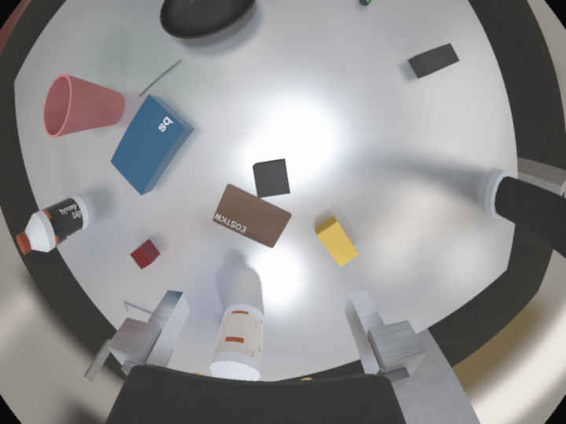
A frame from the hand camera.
Is distance camera to the block seen at (336, 241) smaller than 10 centimeters? Yes or no?
no
Which is the closer of the two, the box seen at (150, 144) or the bottle seen at (239, 344)?
the box
Not the pixel distance, the real one: how far is the card seen at (251, 216) from the block seen at (336, 241)?
10.7 centimeters
